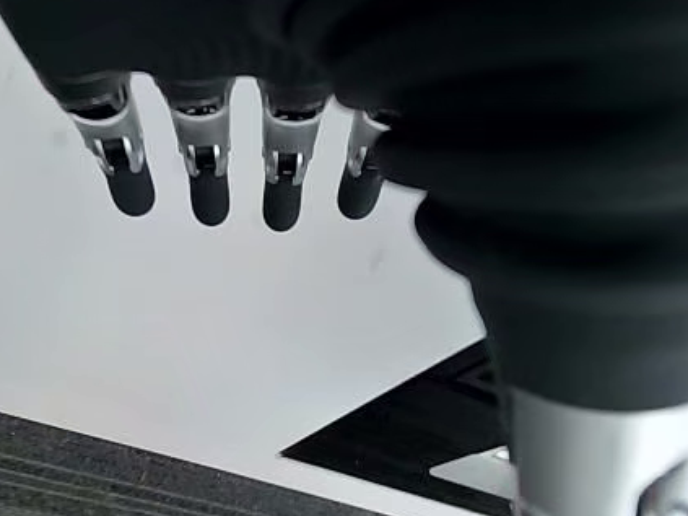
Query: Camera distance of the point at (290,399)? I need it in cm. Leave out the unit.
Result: 46.4
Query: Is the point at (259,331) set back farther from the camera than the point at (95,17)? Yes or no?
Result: yes
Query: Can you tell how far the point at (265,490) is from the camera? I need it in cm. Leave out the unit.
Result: 67.3
